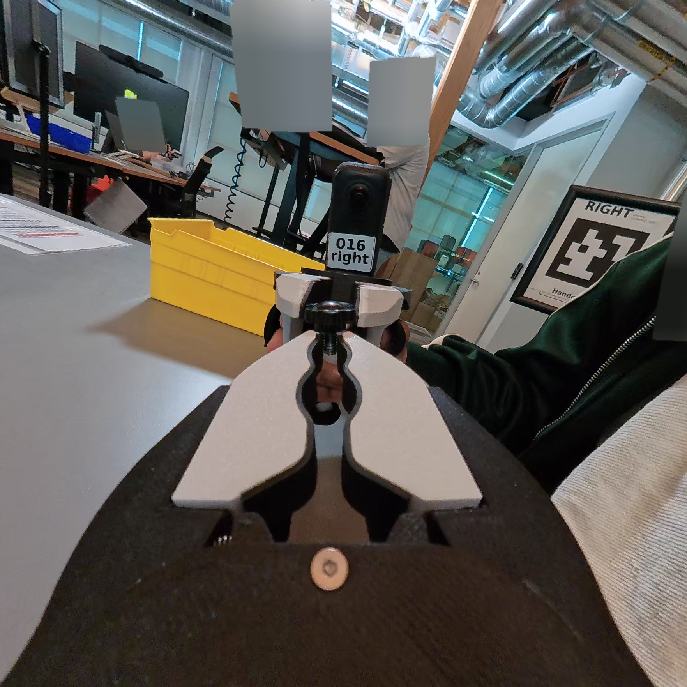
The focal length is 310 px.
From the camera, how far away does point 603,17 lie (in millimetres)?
1946

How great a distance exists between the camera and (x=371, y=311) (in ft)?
0.47

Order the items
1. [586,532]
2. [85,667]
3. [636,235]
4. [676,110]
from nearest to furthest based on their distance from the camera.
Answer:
[85,667] → [586,532] → [636,235] → [676,110]

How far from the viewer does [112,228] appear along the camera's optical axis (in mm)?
2731

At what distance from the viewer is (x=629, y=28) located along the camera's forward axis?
1.97 metres

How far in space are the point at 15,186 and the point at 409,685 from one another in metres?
5.21

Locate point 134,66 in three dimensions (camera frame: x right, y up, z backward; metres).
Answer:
(-2.804, 3.693, -4.275)

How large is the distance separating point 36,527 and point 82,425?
0.243 ft

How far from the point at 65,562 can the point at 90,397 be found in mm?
126

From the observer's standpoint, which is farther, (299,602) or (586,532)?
(586,532)

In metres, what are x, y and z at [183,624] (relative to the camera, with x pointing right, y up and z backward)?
(-0.023, -0.040, -0.042)

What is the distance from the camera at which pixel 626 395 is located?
0.27m

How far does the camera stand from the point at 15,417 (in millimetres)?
190

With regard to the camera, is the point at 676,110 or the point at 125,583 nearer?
the point at 125,583

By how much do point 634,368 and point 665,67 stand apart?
3.02m

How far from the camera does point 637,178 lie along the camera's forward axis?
2.53 metres

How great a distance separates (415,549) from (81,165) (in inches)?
121.21

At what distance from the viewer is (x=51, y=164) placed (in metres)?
1.93

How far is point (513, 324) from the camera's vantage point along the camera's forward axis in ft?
9.55

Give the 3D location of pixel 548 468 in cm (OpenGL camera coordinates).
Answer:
(19.8, -12.2, -30.5)

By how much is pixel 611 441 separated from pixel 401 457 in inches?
10.51

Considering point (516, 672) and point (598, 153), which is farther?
point (598, 153)

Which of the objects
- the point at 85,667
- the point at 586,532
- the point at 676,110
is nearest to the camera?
the point at 85,667
